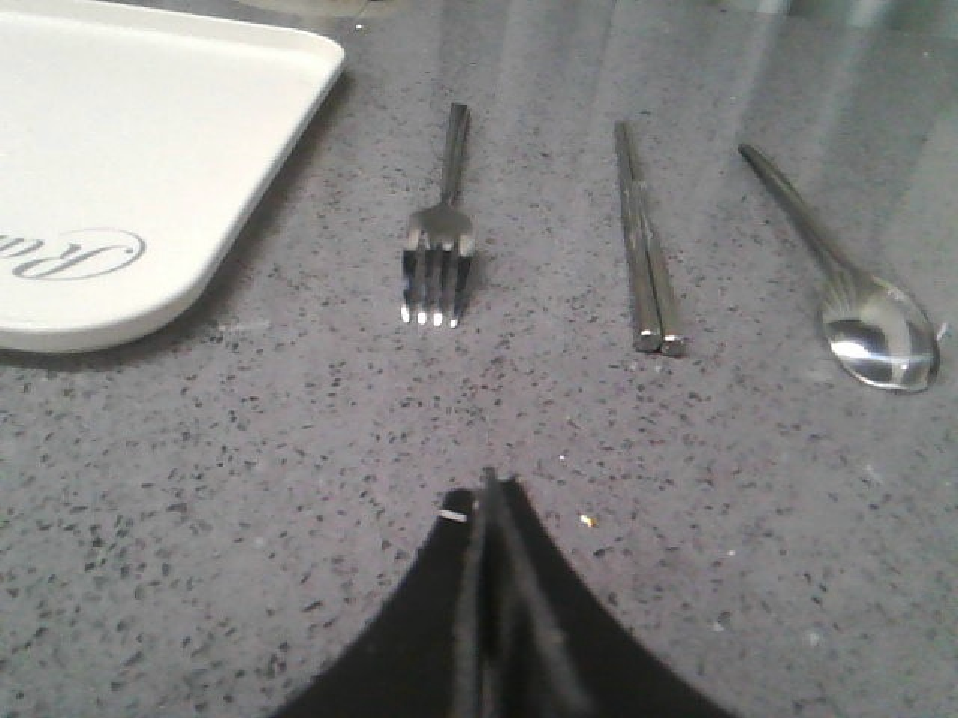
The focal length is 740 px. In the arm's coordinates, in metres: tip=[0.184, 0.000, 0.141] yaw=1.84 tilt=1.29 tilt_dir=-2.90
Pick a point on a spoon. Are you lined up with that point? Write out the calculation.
Spoon: pixel (879, 335)
Where the gripper would land if it went straight down: (477, 674)
Offset right in the image ≈ 0.133 m
Offset up in the image ≈ 0.124 m
Image right, in the arm's axes = (cos(yaw), sin(yaw)) = (cos(1.84), sin(1.84)) = (-0.266, 0.964)
Image up, in the arm's axes = (-sin(yaw), cos(yaw)) = (-0.964, -0.266)
Move = offset right × image right + offset up × image up = 0.133 × (-0.266, 0.964) + 0.124 × (-0.964, -0.266) = (-0.155, 0.095) m
Goal = tip + move = (0.184, 0.000) + (-0.155, 0.095) = (0.029, 0.095) m
Distance to move = √((-0.155)² + 0.095²) = 0.182 m
Lined up (within 0.02 m)? 0.182 ≥ 0.02, so no
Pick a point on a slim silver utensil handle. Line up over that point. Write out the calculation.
Slim silver utensil handle: pixel (457, 111)
Where the gripper would land if it went straight down: (477, 674)
Offset right in the image ≈ -0.010 m
Offset up in the image ≈ 0.285 m
Image right, in the arm's axes = (cos(yaw), sin(yaw)) = (cos(1.84), sin(1.84)) = (-0.266, 0.964)
Image up, in the arm's axes = (-sin(yaw), cos(yaw)) = (-0.964, -0.266)
Move = offset right × image right + offset up × image up = -0.010 × (-0.266, 0.964) + 0.285 × (-0.964, -0.266) = (-0.272, -0.085) m
Goal = tip + move = (0.184, 0.000) + (-0.272, -0.085) = (-0.088, -0.085) m
Distance to move = √((-0.272)² + (-0.085)²) = 0.285 m
Lined up before the move (within 0.02 m)? 0.285 ≥ 0.02, so no
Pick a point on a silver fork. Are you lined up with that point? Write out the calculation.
Silver fork: pixel (440, 246)
Where the gripper would land if it went straight down: (477, 674)
Offset right in the image ≈ -0.013 m
Offset up in the image ≈ 0.136 m
Image right, in the arm's axes = (cos(yaw), sin(yaw)) = (cos(1.84), sin(1.84)) = (-0.266, 0.964)
Image up, in the arm's axes = (-sin(yaw), cos(yaw)) = (-0.964, -0.266)
Move = offset right × image right + offset up × image up = -0.013 × (-0.266, 0.964) + 0.136 × (-0.964, -0.266) = (-0.128, -0.049) m
Goal = tip + move = (0.184, 0.000) + (-0.128, -0.049) = (0.056, -0.049) m
Distance to move = √((-0.128)² + (-0.049)²) = 0.137 m
Lined up (within 0.02 m)? 0.137 ≥ 0.02, so no
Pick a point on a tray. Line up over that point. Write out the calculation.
Tray: pixel (151, 123)
Where the gripper would land if it went straight down: (477, 674)
Offset right in the image ≈ -0.137 m
Offset up in the image ≈ 0.229 m
Image right, in the arm's axes = (cos(yaw), sin(yaw)) = (cos(1.84), sin(1.84)) = (-0.266, 0.964)
Image up, in the arm's axes = (-sin(yaw), cos(yaw)) = (-0.964, -0.266)
Move = offset right × image right + offset up × image up = -0.137 × (-0.266, 0.964) + 0.229 × (-0.964, -0.266) = (-0.184, -0.193) m
Goal = tip + move = (0.184, 0.000) + (-0.184, -0.193) = (0.000, -0.193) m
Distance to move = √((-0.184)² + (-0.193)²) = 0.267 m
Lined up before the move (within 0.02 m)? 0.267 ≥ 0.02, so no
